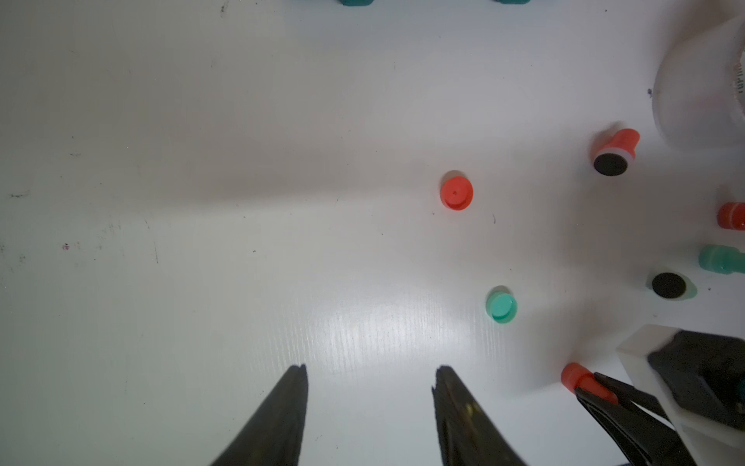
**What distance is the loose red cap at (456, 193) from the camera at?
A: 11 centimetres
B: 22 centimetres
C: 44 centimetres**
B: 22 centimetres

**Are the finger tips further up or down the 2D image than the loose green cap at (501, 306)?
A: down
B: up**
A: down

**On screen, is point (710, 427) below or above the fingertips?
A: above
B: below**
B: below

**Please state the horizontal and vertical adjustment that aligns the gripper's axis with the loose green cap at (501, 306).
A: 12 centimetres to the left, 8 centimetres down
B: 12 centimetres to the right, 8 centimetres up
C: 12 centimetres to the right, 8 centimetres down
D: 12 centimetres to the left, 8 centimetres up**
C: 12 centimetres to the right, 8 centimetres down

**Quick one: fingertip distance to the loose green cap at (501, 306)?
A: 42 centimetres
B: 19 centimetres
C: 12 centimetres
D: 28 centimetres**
B: 19 centimetres

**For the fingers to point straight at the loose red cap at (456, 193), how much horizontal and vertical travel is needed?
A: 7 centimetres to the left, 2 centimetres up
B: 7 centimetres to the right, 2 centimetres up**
B: 7 centimetres to the right, 2 centimetres up

